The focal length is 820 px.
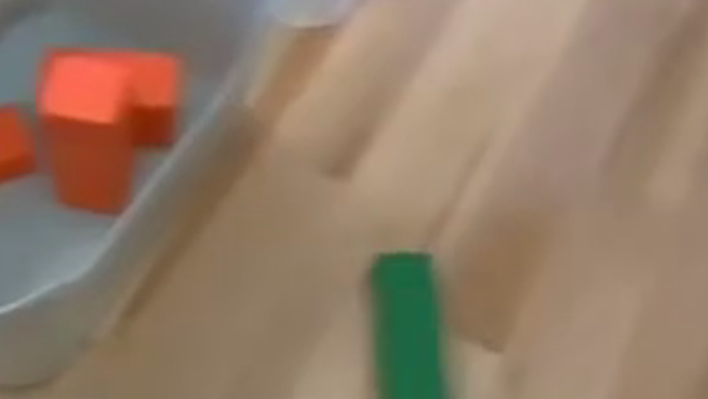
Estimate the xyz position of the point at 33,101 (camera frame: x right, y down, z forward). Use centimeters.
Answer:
(-14.5, -4.6, 36.0)

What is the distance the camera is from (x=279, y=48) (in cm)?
41.9

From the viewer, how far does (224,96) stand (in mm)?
317

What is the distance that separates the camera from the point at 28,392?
0.289 m

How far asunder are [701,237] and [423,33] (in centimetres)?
16.4

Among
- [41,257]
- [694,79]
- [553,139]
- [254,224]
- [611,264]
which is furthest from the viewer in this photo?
[694,79]

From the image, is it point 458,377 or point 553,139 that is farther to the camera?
point 553,139

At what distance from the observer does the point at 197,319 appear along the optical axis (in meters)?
0.322

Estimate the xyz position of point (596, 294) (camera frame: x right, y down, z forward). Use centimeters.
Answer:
(10.2, 4.2, 37.1)

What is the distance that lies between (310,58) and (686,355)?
8.53 inches

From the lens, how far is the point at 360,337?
0.334m

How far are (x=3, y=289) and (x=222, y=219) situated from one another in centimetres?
9.8

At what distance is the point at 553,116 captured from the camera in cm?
42.8

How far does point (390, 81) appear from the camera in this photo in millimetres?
420

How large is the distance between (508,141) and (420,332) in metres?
0.125

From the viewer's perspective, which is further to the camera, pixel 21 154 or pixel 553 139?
pixel 553 139

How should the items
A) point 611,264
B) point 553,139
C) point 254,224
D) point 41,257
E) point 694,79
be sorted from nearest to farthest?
point 41,257 → point 254,224 → point 611,264 → point 553,139 → point 694,79

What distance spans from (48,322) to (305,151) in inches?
6.47

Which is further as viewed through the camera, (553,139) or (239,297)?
(553,139)

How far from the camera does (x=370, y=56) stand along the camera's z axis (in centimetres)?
42.7

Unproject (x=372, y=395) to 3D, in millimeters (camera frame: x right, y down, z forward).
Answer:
(7, 77, 320)

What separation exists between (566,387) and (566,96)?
6.25 inches

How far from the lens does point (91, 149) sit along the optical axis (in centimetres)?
30.7
